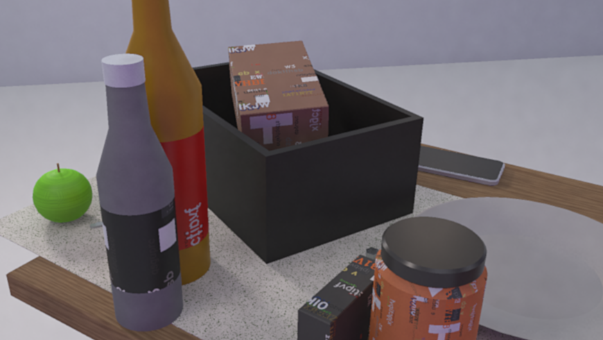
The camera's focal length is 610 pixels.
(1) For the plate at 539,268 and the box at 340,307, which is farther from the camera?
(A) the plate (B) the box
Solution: A
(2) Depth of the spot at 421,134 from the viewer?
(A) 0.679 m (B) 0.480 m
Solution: A
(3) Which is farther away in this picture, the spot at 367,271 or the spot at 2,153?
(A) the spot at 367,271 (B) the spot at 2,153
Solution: B
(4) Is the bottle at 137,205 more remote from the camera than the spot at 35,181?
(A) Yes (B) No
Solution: B
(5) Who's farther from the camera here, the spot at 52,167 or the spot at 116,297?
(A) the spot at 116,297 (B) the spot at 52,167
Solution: B
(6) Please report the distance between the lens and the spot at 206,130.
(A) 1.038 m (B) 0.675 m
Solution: B
